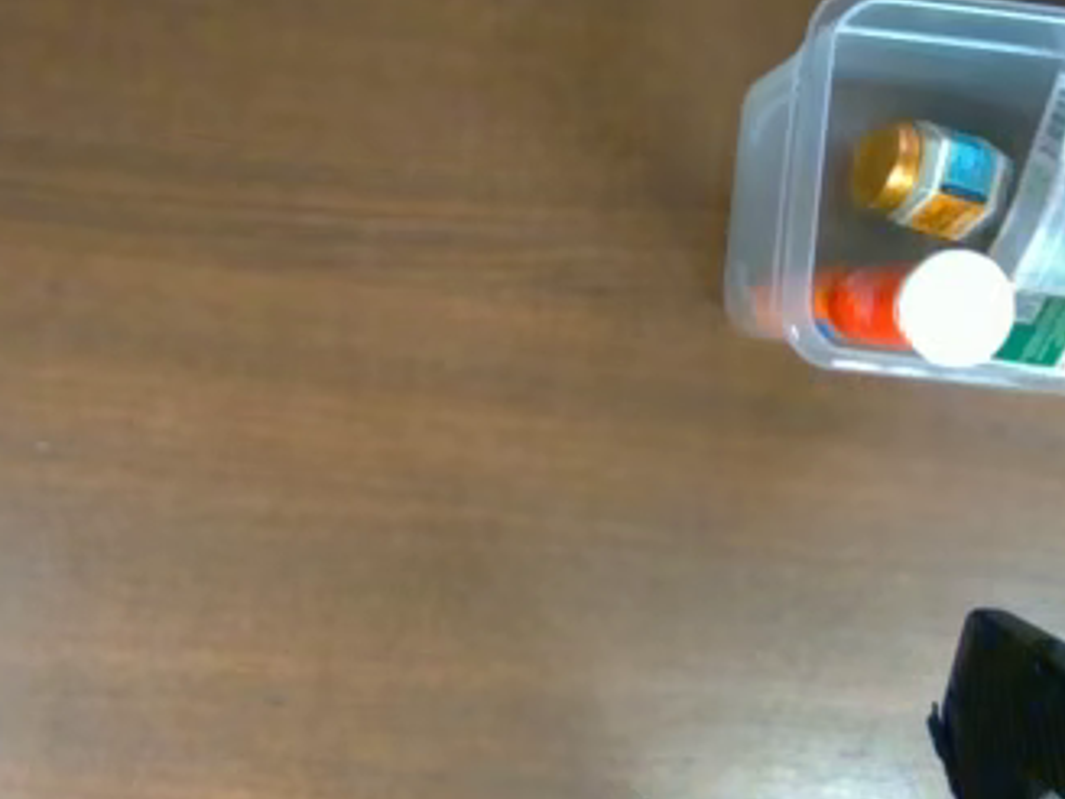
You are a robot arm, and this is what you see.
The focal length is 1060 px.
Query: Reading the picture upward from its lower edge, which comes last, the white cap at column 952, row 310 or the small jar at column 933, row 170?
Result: the small jar
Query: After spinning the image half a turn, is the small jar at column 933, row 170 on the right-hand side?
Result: no
